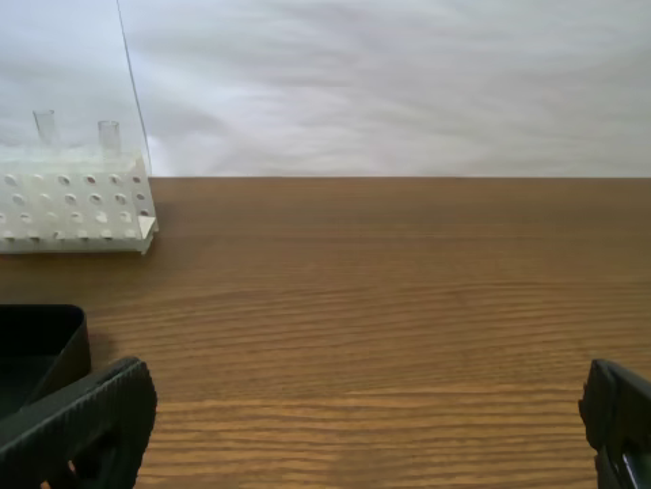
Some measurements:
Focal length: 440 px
how far do the fingers have to go forward to get to the white perforated rack at (44, 211)
In centimeters, please.

27.7 centimetres

How far should you strafe to line up with the white perforated rack at (44, 211)? In centimeters, please.

Left 32.5 centimetres

